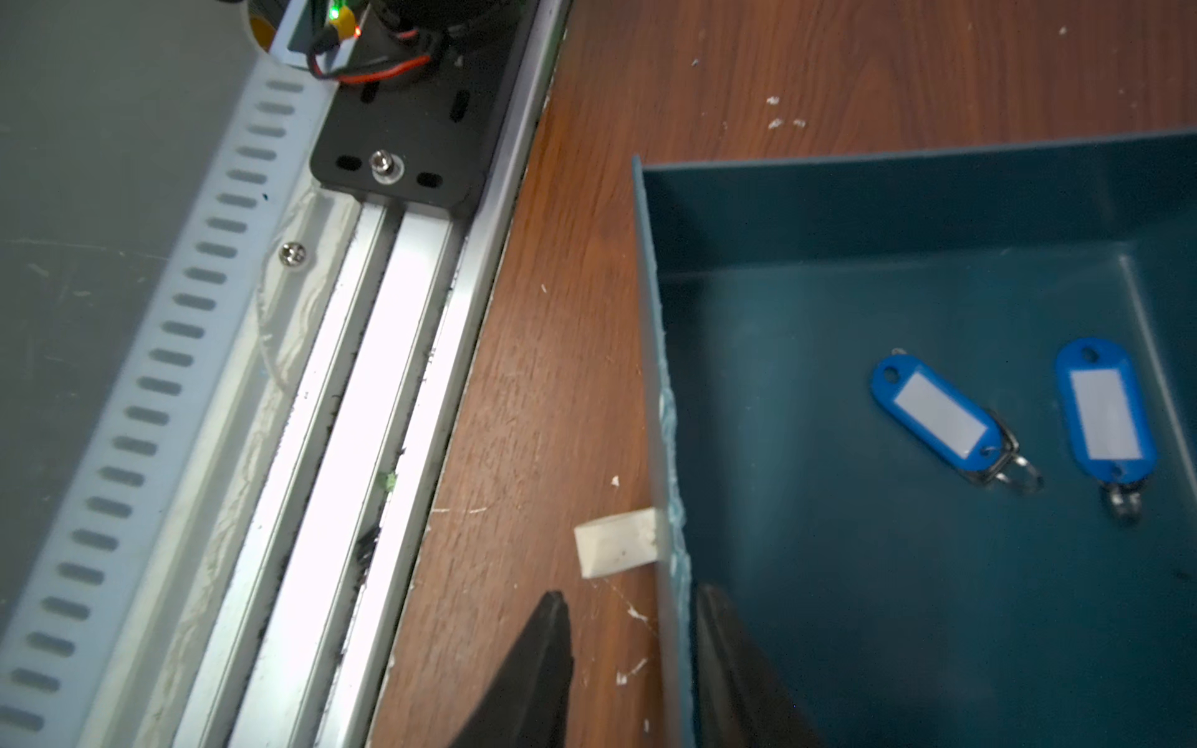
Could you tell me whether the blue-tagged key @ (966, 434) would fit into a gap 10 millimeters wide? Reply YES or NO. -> NO
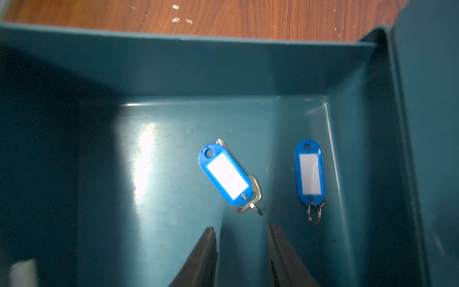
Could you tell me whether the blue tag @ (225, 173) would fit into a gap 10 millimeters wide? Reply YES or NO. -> NO
